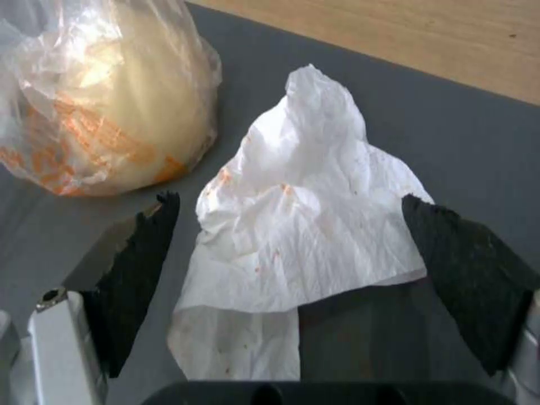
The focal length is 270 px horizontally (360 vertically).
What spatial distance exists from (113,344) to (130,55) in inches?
3.43

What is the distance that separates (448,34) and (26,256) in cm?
27.2

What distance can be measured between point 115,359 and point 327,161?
98mm

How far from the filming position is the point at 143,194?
14.0cm

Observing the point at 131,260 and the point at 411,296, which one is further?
the point at 411,296

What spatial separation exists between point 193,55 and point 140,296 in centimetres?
9.3

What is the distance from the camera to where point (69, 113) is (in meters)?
0.114

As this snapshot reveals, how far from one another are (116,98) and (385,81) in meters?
0.151

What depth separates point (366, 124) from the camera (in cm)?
15.6

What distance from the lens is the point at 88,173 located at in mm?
122

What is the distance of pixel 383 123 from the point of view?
6.14 inches

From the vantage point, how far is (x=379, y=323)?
11.3cm

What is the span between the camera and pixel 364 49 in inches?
7.49

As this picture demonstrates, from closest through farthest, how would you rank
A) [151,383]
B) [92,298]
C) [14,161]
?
[92,298] → [151,383] → [14,161]

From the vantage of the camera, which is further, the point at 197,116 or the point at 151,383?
the point at 197,116

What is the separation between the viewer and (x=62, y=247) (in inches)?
5.01

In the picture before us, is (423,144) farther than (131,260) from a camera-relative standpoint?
Yes

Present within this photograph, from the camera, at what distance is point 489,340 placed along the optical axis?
0.258 feet

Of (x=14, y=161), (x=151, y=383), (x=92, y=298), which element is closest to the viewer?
(x=92, y=298)

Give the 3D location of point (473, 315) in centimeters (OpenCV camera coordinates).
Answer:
(6.2, 2.6, 8.4)

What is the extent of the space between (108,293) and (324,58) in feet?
0.546

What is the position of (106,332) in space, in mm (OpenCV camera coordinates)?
(-44, 26, 72)

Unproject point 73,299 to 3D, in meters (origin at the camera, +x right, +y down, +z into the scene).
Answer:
(-0.048, 0.017, 0.066)
